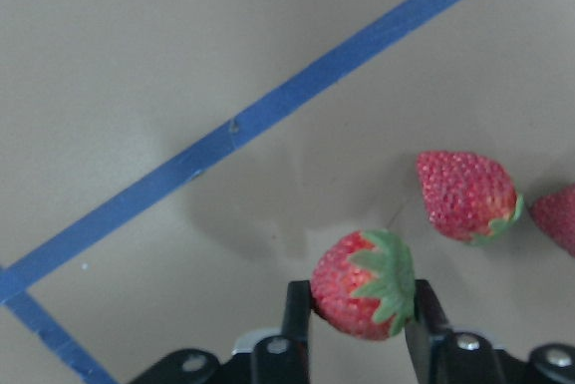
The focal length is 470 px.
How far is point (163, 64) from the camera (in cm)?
15.1
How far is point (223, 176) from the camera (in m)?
0.165
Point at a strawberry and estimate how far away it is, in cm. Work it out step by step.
Position in the image: (362, 282)
Opposite edges: (362, 231), (362, 338)
Size in the image = 338 - 231 = 107 px
Physical size ≈ 3.1 cm
Distance from the camera = focal length * physical size / size in the image = 470 * 3.1 / 107 = 13.6 cm
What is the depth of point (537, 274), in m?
0.199
